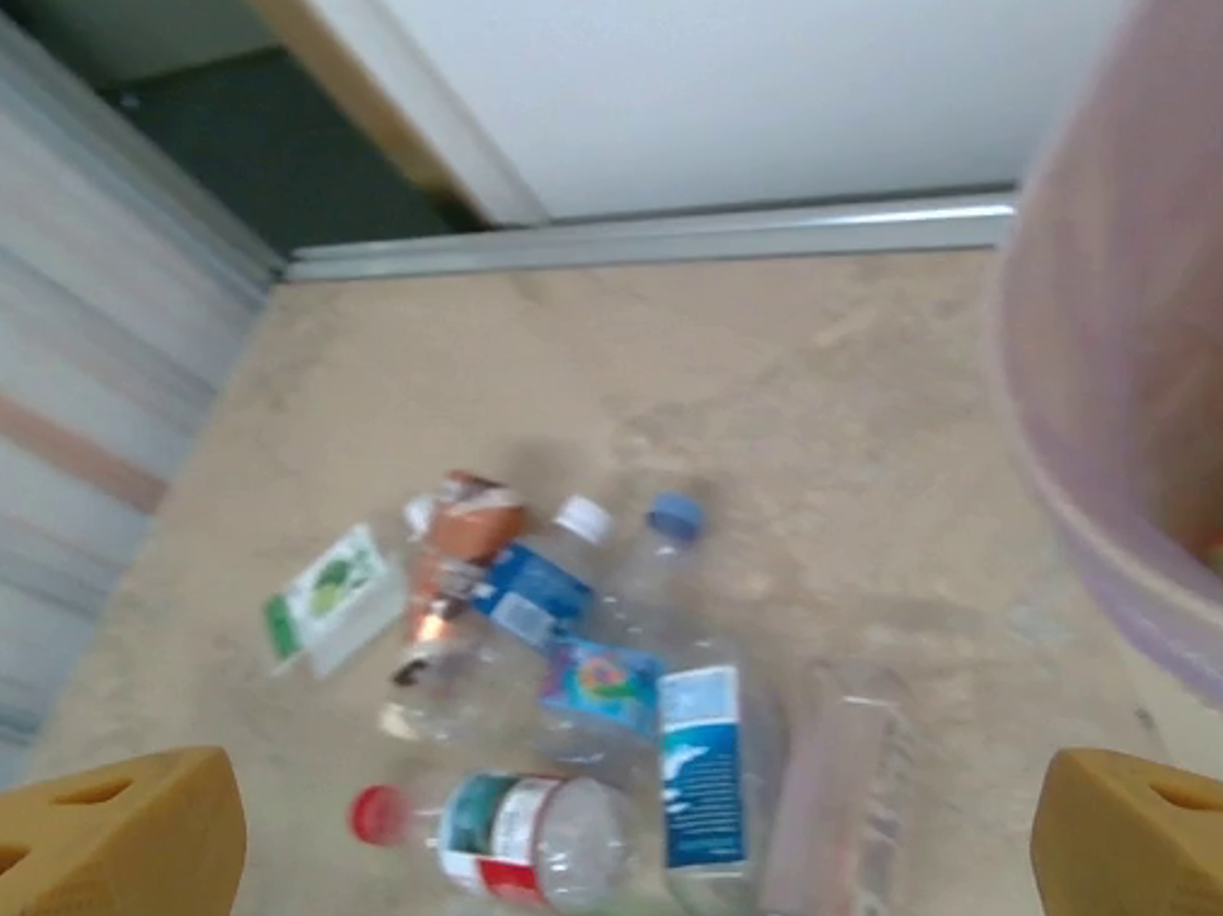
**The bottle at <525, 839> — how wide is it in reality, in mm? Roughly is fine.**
My estimate is 55 mm.

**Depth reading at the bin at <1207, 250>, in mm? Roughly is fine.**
Roughly 309 mm.

